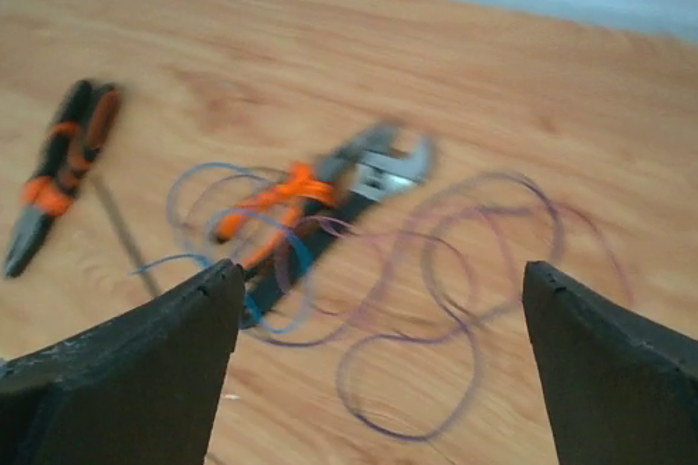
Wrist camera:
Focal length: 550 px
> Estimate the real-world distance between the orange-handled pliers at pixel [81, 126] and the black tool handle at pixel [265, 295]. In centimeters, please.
28.7 centimeters
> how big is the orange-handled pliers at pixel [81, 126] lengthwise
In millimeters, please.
198 millimeters
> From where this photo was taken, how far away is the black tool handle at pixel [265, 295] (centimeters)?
39.3 centimeters
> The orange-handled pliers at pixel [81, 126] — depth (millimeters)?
529 millimeters
